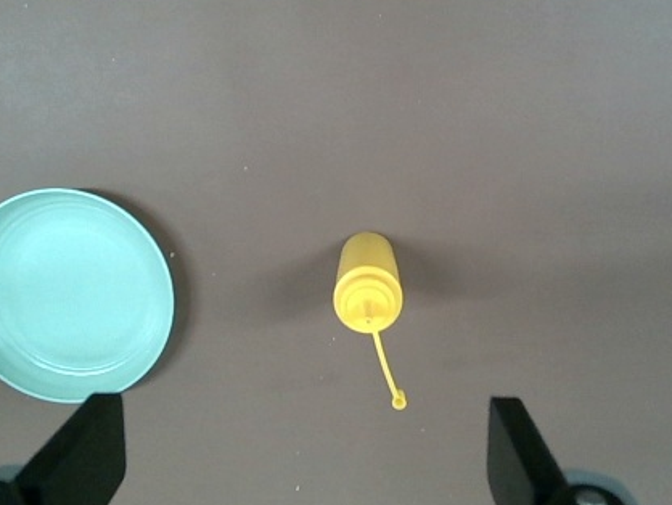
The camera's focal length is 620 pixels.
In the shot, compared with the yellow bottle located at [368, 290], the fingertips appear lower.
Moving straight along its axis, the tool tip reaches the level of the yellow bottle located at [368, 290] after 250 millimetres.
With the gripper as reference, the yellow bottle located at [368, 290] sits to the right.
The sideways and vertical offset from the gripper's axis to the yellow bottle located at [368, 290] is 24 millimetres to the right and 40 millimetres down.
